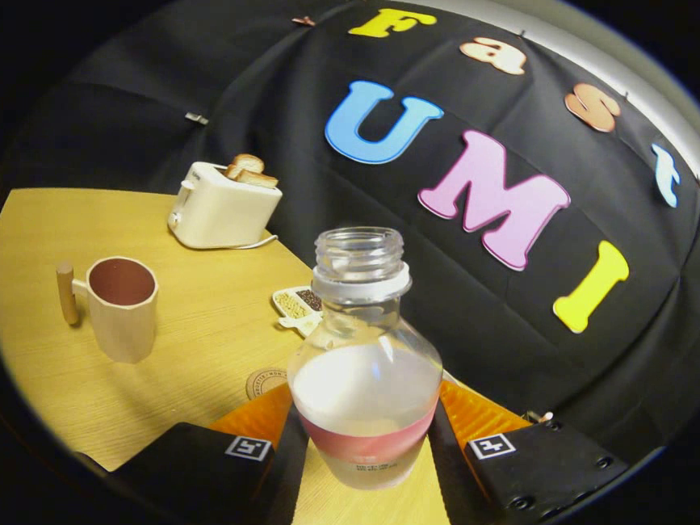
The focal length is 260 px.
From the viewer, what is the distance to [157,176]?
34.51 inches

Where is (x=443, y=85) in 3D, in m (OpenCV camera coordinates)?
(0.273, -0.638, 0.605)

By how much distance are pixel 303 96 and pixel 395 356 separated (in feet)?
3.281

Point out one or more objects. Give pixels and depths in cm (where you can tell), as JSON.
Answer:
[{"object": "bottle", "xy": [366, 372], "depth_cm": 8.4}, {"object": "small dish", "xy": [296, 300], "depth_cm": 47.8}, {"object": "toaster", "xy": [222, 207], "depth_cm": 44.8}, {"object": "round coaster", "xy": [266, 383], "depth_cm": 27.5}, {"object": "bench", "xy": [196, 346], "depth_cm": 26.9}, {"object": "cup", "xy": [122, 305]}]

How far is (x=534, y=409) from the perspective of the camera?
57.0 cm

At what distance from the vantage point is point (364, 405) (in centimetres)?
8.0

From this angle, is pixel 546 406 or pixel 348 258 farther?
pixel 546 406

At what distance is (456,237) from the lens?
637 mm

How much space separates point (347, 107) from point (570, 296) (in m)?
0.928

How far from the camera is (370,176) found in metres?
0.703

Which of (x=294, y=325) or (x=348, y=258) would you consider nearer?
(x=348, y=258)

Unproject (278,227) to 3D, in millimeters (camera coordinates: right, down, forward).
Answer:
(-228, -128, 812)

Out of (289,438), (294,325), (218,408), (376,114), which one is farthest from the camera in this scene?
(376,114)

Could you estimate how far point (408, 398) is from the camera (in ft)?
0.267

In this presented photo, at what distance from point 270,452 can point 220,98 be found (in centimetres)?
129.9

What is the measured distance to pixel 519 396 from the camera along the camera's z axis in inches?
23.25

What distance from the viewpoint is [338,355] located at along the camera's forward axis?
8.9 cm

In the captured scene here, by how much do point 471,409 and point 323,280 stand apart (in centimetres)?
9.2
